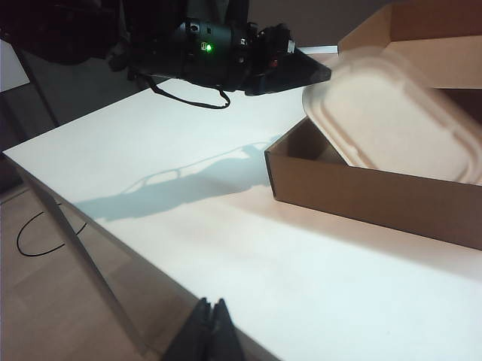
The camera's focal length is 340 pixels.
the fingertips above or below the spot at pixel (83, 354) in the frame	above
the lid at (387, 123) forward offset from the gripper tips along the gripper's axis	0.267 meters
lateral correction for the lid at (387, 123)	right
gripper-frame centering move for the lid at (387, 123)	0.147 meters right, then 0.052 meters down
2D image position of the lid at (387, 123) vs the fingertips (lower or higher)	higher
